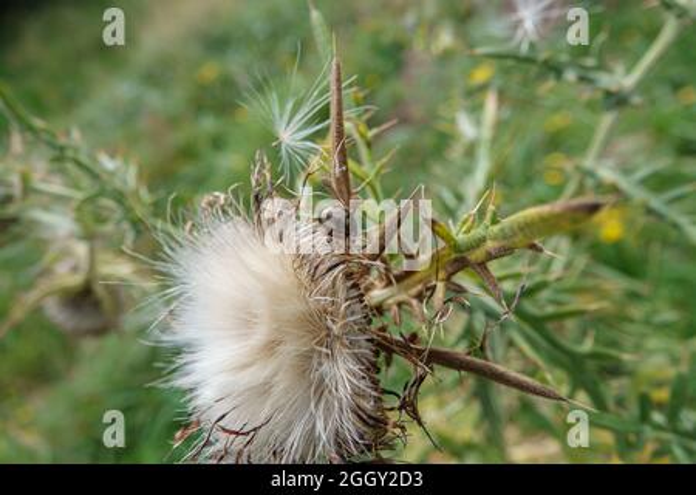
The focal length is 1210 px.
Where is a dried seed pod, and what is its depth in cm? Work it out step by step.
Position in the image: (274, 344)
Opposite edges: (209, 214), (327, 461)
Size in pixels = √((327 - 209)² + (461 - 214)²) = 274 px
True size ≈ 4.8 cm
Distance from the camera = focal length × true size / size in pixels = 1210 × 4.8 / 274 = 21.2 cm
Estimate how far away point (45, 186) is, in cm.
31.3
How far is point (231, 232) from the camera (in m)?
0.220
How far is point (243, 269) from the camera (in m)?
0.215
